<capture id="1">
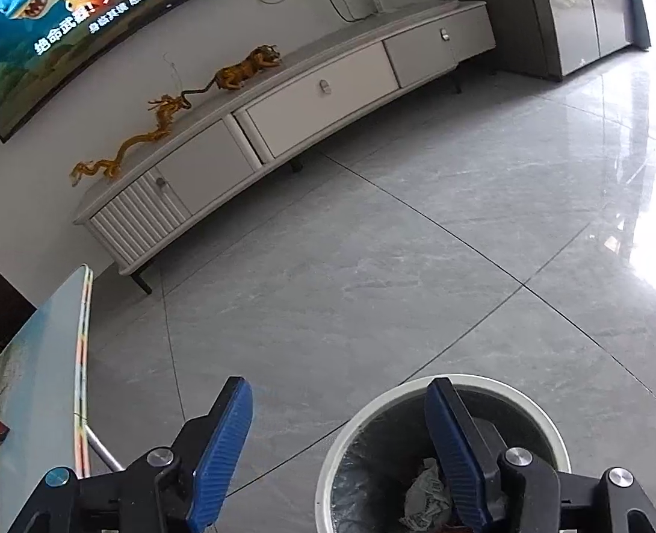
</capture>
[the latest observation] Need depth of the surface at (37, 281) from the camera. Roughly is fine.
129 cm
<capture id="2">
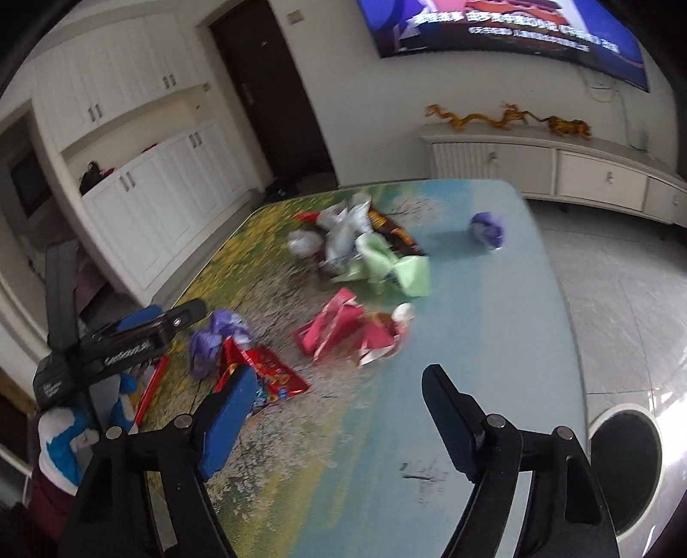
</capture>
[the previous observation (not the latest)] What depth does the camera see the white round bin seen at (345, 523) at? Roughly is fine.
31 cm
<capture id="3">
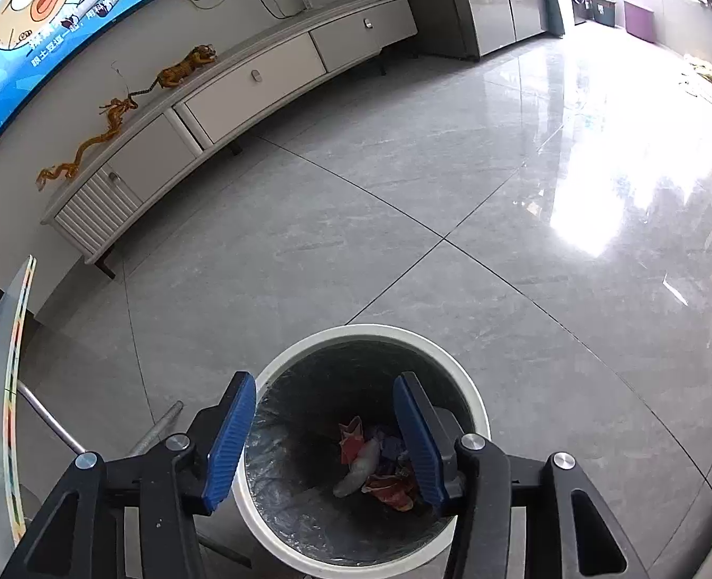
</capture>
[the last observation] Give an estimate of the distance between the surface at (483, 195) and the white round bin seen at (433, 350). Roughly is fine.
58 cm
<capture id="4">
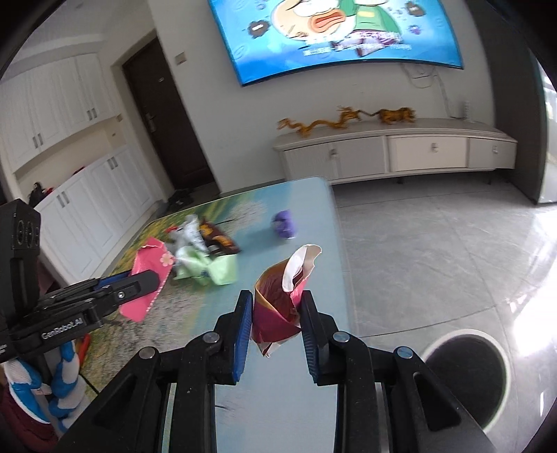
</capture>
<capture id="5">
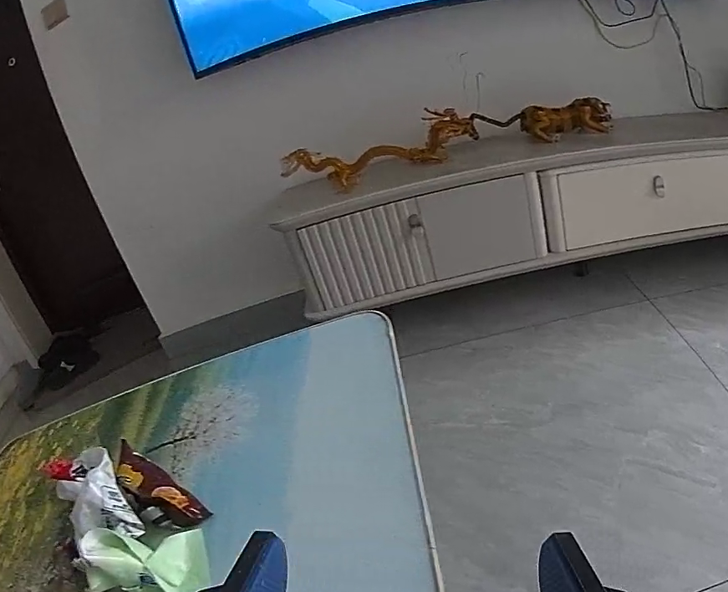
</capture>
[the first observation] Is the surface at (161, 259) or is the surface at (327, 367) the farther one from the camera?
The surface at (161, 259)
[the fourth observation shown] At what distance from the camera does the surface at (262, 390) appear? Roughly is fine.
17 cm
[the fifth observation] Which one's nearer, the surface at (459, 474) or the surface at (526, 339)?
The surface at (459, 474)
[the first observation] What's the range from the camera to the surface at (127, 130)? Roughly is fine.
119 cm
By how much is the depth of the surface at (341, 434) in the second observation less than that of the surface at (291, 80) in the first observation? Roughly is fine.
94 cm
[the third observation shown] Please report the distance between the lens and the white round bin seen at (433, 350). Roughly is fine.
29 cm
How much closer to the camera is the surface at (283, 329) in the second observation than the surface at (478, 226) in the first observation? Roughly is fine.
56 cm
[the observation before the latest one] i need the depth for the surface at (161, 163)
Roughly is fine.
221 cm
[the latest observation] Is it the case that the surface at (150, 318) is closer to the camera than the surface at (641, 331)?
No
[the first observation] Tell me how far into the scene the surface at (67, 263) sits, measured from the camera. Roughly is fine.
132 cm
